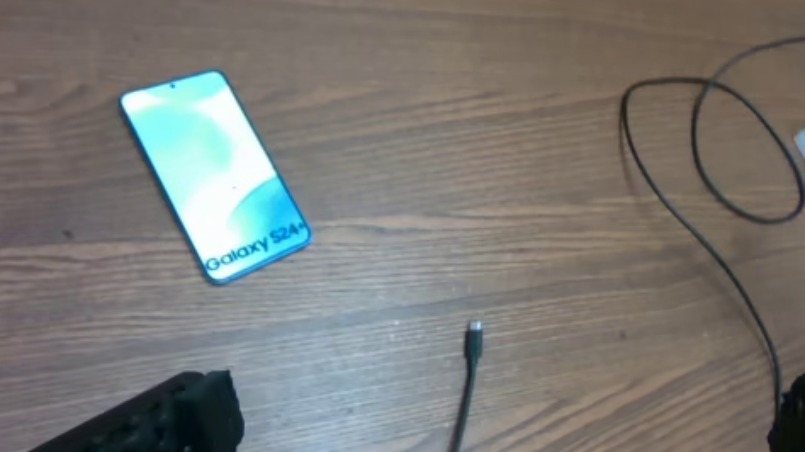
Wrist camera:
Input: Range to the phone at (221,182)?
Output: approx. 38.9 cm
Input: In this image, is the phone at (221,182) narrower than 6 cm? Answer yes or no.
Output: no
